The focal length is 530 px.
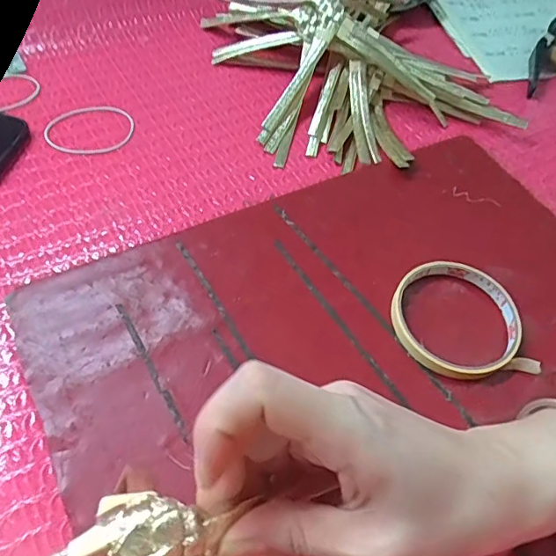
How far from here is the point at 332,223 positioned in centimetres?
39.8

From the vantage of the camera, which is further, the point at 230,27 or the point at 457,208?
the point at 230,27

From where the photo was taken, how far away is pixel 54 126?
1.493 ft

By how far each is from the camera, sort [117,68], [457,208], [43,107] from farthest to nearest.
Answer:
[117,68] > [43,107] > [457,208]

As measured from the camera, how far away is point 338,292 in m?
0.359

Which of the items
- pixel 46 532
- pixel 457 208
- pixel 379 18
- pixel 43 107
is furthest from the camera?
pixel 379 18

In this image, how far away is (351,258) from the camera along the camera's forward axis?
379 millimetres

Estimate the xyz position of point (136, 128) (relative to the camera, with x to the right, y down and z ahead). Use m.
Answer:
(-0.124, -0.131, 0.466)

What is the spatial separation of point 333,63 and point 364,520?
44.2 cm

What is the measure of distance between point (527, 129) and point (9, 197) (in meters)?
0.457

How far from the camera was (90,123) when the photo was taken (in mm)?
465

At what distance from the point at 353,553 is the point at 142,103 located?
16.95 inches

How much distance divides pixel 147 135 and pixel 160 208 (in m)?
0.086

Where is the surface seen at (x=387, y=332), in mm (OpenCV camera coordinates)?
(71, 35, 344)

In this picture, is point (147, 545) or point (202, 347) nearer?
point (147, 545)

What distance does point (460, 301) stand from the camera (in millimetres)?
366

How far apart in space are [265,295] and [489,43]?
44.3 centimetres

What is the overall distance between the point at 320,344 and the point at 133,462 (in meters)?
0.129

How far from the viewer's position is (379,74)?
50.6 cm

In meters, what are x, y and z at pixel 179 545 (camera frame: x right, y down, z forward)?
(-0.031, 0.083, 0.164)

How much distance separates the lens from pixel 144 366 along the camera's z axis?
31.3cm

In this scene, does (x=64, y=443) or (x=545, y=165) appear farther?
(x=545, y=165)

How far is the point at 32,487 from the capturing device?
284 mm
